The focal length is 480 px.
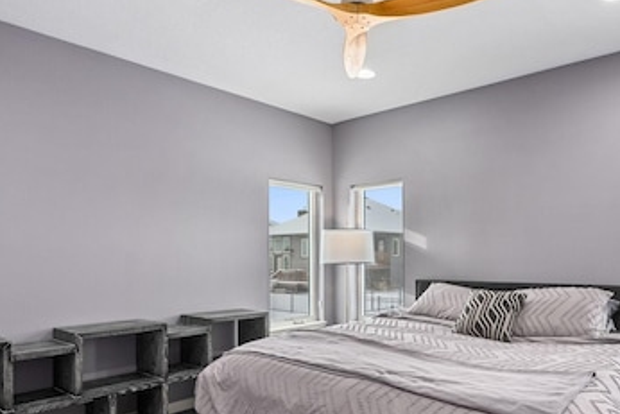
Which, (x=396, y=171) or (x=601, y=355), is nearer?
(x=601, y=355)

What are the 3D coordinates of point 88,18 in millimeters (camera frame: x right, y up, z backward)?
(-1312, 1139, -3414)

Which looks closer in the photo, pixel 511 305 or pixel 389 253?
pixel 511 305

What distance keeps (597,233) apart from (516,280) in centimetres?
76

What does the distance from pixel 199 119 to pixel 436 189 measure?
2.18 metres

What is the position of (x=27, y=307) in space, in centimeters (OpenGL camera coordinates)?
(-178, -68, -345)

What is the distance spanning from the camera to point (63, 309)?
11.8 feet

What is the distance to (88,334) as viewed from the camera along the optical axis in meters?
3.32

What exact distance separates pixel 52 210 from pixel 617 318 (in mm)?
3996

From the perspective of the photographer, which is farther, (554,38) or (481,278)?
(481,278)

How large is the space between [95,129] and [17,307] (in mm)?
1323

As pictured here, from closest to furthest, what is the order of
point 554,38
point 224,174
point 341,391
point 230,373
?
point 341,391, point 230,373, point 554,38, point 224,174

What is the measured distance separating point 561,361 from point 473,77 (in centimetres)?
255

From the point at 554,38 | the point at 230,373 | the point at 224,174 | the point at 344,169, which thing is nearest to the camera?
the point at 230,373

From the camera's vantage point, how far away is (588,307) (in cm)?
285

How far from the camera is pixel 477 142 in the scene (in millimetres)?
4136

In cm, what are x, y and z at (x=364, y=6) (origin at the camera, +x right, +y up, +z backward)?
(27, 89, -224)

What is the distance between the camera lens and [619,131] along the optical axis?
3214mm

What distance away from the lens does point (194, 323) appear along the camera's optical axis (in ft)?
13.2

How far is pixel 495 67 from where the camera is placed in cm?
369

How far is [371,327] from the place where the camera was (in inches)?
135

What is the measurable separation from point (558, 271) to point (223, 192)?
9.72 feet

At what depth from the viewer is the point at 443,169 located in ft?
14.4
